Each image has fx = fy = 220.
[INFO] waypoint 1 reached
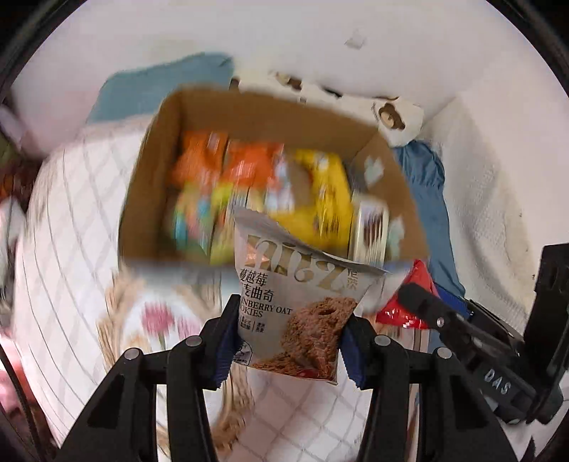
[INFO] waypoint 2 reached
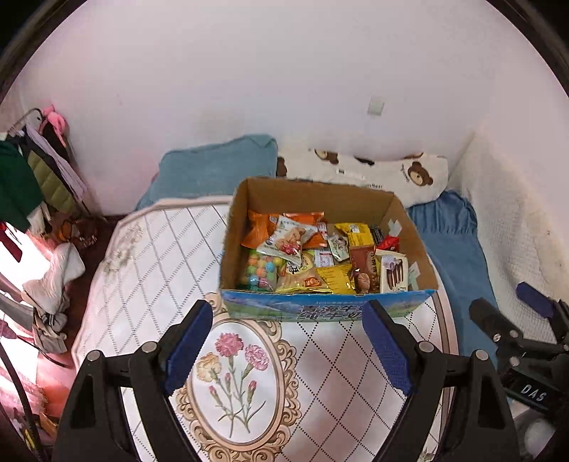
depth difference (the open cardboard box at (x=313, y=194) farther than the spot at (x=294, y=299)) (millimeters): 179
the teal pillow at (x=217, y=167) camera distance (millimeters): 1115
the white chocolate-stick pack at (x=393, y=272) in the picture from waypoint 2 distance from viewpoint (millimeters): 370
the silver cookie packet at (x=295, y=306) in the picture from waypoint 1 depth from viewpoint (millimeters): 95
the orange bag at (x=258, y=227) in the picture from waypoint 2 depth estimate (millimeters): 432
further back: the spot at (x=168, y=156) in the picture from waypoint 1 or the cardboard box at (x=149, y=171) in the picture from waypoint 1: spot at (x=168, y=156) in the picture from waypoint 1
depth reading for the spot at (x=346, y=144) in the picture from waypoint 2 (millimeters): 1147
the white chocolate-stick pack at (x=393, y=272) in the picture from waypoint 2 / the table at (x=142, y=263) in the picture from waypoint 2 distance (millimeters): 522
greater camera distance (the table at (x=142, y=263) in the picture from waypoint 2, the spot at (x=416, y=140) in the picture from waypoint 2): spot at (x=416, y=140) in the picture from waypoint 2
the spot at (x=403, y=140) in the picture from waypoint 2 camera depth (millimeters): 1070
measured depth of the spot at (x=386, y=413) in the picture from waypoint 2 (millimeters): 268
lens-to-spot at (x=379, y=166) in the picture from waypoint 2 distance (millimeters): 1109
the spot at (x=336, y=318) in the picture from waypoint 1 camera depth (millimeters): 95
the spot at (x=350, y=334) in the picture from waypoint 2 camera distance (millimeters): 348
